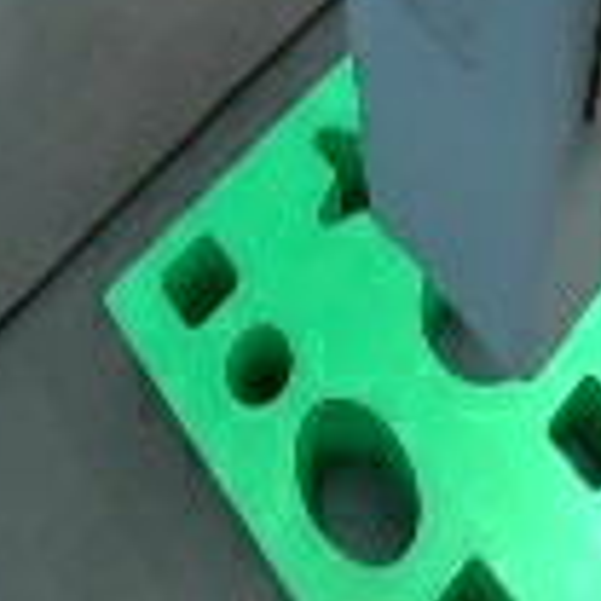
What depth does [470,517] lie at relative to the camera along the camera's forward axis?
1.102ft

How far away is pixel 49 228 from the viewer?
0.446 metres

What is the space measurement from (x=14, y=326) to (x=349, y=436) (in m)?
0.170

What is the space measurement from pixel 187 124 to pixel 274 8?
0.065 m

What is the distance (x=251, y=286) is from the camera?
0.382 metres

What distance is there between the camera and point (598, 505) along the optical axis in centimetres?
33.0

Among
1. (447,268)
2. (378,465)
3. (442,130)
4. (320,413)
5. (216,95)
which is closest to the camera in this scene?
(442,130)

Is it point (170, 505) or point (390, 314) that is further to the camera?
point (170, 505)

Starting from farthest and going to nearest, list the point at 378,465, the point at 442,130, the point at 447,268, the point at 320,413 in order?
the point at 378,465, the point at 320,413, the point at 447,268, the point at 442,130

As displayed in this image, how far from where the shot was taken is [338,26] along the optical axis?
1.604ft

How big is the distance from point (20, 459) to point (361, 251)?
0.166 meters

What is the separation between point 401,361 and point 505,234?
209 mm

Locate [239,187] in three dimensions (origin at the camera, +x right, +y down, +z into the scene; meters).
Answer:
(-0.025, -0.037, 0.400)

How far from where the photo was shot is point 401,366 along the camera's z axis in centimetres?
36.0

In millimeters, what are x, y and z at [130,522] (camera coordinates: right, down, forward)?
(-70, 69, 408)

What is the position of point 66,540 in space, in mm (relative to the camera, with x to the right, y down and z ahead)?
(-96, 74, 409)

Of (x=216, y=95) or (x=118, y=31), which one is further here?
(x=216, y=95)

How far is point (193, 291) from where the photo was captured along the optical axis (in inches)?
16.25

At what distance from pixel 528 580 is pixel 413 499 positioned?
60 mm

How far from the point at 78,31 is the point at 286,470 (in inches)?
7.54

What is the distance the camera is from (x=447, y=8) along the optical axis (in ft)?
0.428

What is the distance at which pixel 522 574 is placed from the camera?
1.069ft

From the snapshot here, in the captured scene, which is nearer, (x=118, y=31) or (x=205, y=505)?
(x=205, y=505)
